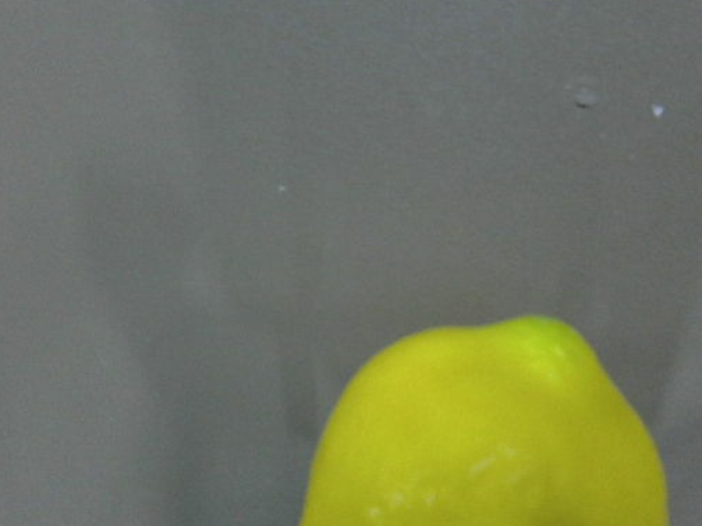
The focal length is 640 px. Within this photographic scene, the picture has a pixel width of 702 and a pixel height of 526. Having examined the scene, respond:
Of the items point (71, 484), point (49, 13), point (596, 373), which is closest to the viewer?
point (596, 373)

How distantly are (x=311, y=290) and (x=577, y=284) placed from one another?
2.53 inches

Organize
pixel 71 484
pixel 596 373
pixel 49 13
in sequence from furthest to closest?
pixel 71 484
pixel 49 13
pixel 596 373

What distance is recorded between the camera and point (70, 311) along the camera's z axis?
16.9cm

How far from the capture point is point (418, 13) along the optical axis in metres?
0.139

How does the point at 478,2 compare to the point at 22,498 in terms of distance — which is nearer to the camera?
the point at 478,2

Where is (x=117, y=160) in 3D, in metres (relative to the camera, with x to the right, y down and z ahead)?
(-0.055, -0.024, 0.156)

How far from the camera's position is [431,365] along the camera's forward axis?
116mm

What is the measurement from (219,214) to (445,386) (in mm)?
74

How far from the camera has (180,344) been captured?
168 millimetres

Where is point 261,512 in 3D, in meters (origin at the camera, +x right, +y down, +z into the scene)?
(-0.024, 0.068, 0.180)

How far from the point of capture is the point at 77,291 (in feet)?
0.549

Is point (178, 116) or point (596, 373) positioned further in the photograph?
point (178, 116)

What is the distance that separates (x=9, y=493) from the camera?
0.188 m

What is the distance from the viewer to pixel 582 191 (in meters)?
0.145

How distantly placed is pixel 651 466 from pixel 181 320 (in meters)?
0.112

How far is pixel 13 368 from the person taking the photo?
17.6 centimetres

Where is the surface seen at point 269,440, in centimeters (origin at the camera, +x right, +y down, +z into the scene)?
(-2.1, 4.7, 17.3)

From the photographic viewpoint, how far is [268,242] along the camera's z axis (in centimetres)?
15.8

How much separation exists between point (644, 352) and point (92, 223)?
138 mm

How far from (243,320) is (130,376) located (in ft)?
0.115

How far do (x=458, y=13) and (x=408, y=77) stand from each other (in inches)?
0.68

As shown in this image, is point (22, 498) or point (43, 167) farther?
point (22, 498)
